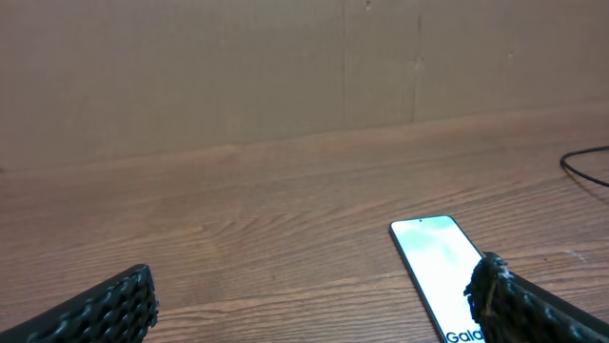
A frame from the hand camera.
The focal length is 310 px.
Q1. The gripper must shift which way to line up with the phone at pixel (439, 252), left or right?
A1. right

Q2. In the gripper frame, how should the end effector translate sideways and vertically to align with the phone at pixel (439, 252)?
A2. right: 13.7 centimetres, down: 14.0 centimetres

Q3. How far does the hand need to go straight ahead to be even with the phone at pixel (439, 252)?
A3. 17.7 centimetres

